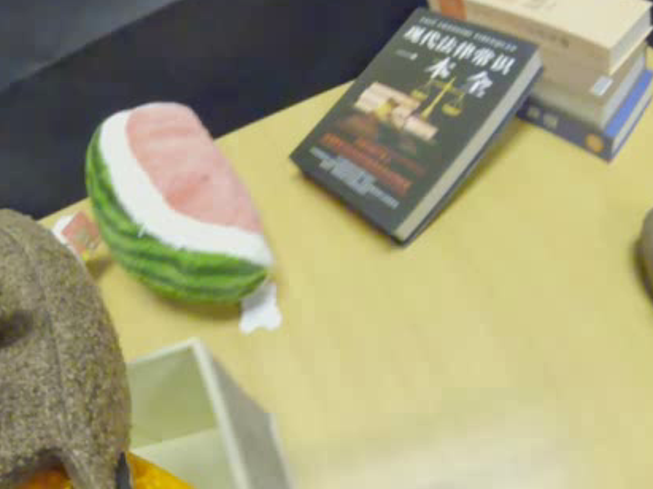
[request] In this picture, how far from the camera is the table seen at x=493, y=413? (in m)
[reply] 0.370
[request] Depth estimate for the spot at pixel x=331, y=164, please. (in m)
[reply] 0.549
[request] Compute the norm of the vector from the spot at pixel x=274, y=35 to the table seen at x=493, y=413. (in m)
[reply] 0.638
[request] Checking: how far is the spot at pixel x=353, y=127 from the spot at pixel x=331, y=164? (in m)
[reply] 0.053
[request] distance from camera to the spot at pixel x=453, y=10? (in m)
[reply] 0.597
